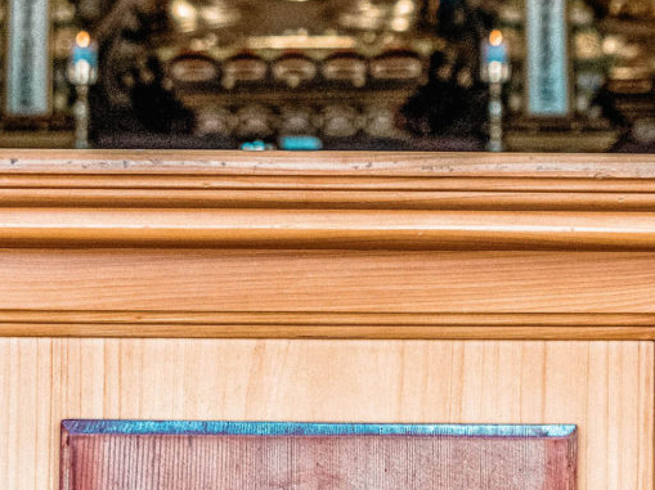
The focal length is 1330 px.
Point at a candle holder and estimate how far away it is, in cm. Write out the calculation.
Location: (494, 85)
Edges: (494, 31), (496, 151)
Size in the image = sqrt((496 - 494)^2 + (151 - 31)^2) = 120 px
Actual size ≈ 38.9 cm
Depth = focal length * actual size / size in the image = 1330 * 38.9 / 120 = 431.1 cm
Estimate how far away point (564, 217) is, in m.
3.237
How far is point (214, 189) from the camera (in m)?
3.216
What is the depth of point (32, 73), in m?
5.076
